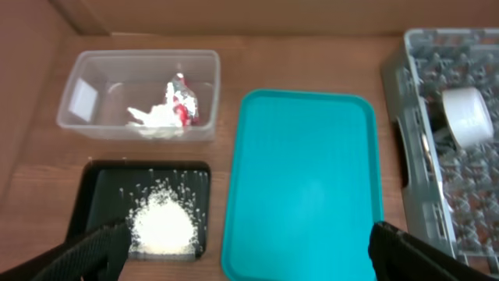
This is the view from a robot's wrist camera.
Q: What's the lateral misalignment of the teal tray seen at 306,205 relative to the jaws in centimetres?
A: right 11.3
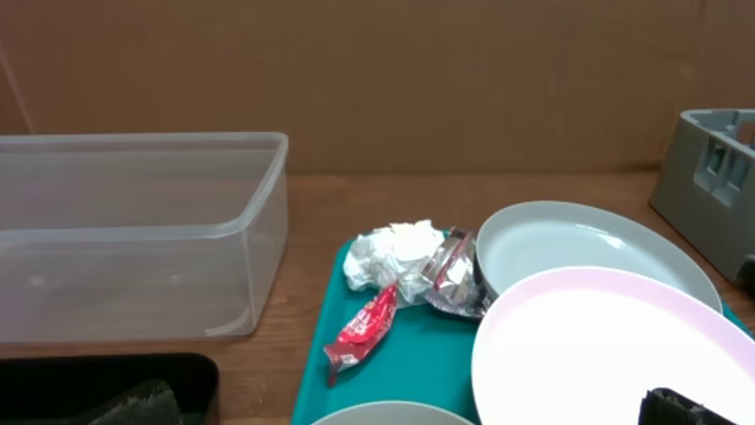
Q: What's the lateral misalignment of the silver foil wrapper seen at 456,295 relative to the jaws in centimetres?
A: right 3.4
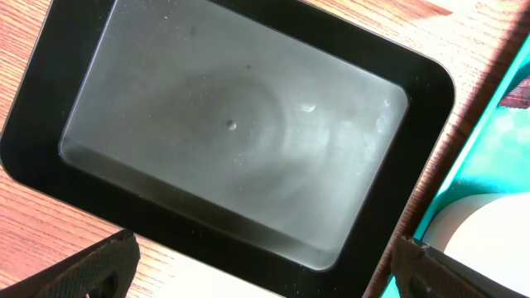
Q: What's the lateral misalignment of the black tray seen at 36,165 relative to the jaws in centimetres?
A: left 17.3
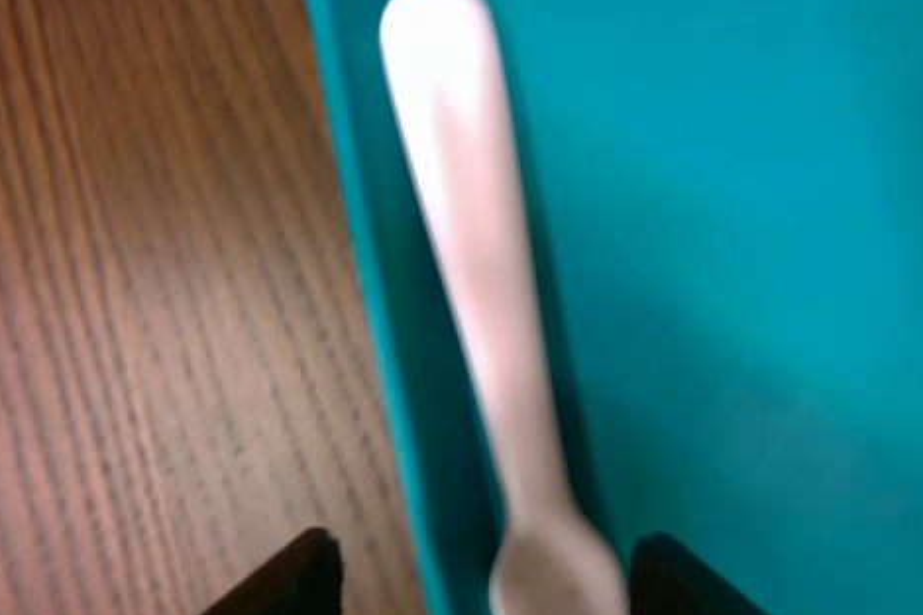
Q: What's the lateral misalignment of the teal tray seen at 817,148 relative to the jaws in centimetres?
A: right 6.4
